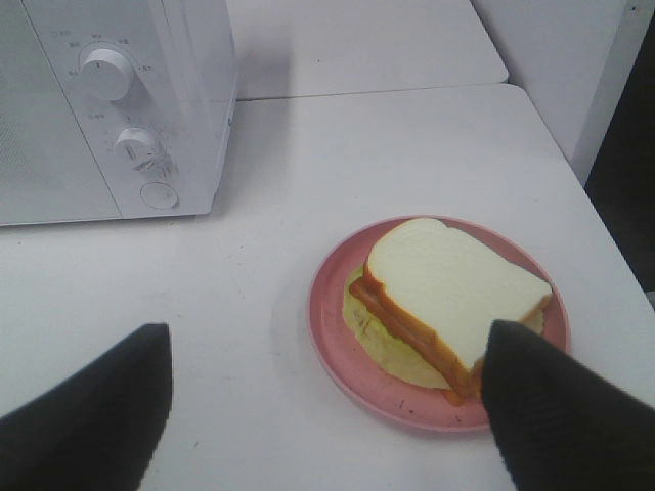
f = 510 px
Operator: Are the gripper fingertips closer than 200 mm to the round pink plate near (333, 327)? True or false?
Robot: False
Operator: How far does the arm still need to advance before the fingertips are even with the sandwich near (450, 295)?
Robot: Something like 252 mm.
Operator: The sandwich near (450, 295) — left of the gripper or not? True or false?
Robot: False
